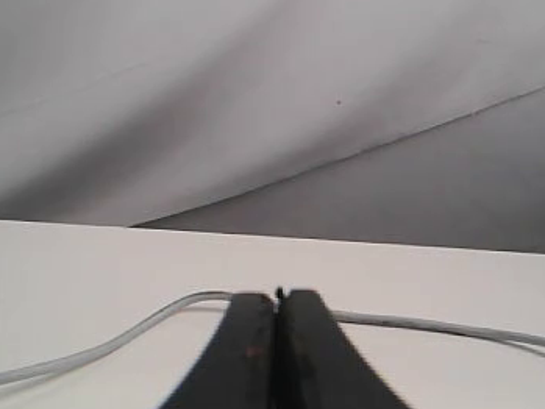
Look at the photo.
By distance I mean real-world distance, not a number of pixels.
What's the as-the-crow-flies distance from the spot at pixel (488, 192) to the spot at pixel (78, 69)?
Around 474 mm.
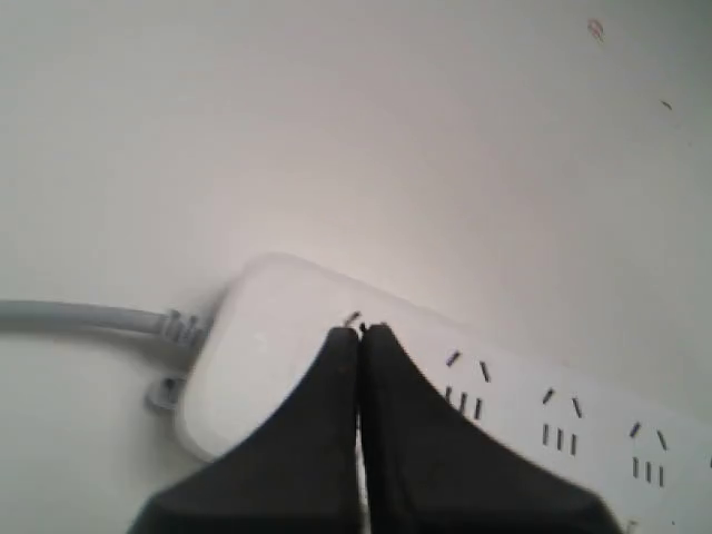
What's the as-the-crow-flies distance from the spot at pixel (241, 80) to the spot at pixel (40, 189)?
Around 97 mm.
